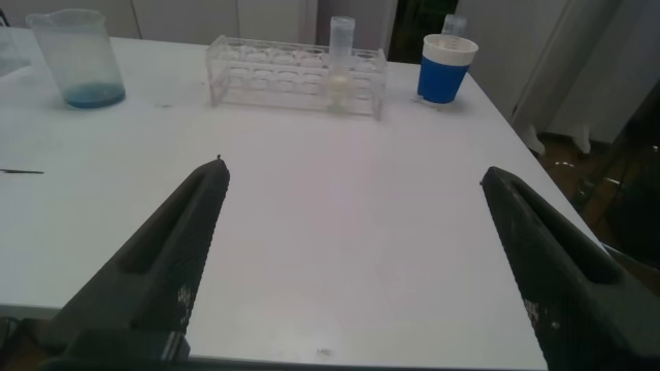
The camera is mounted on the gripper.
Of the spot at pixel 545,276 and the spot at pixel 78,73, the spot at pixel 78,73 is lower.
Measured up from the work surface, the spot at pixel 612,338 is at seventeen centimetres.
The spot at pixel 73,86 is three centimetres above the work surface.
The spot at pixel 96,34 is nine centimetres above the work surface.
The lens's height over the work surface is twenty-three centimetres.
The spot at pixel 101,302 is sixteen centimetres above the work surface.
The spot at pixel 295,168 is zero centimetres above the work surface.
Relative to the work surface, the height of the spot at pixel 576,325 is sixteen centimetres.
